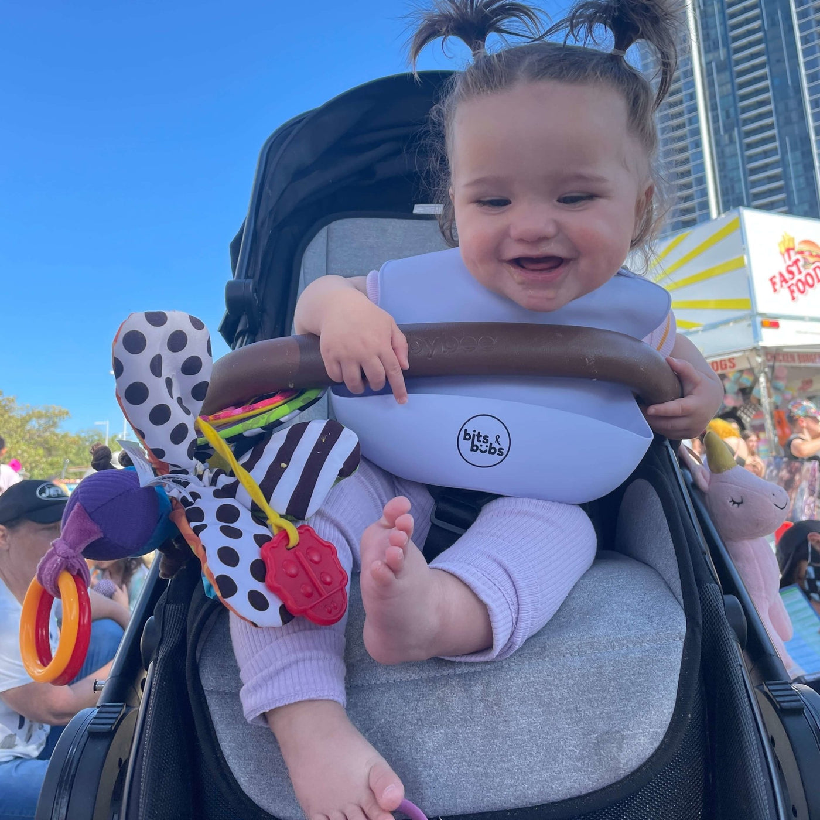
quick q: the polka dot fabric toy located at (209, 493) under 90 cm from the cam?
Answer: yes
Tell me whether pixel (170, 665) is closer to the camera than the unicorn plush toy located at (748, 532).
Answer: yes
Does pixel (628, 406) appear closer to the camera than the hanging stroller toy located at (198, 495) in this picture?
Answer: no
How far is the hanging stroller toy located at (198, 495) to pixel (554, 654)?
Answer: 260 mm
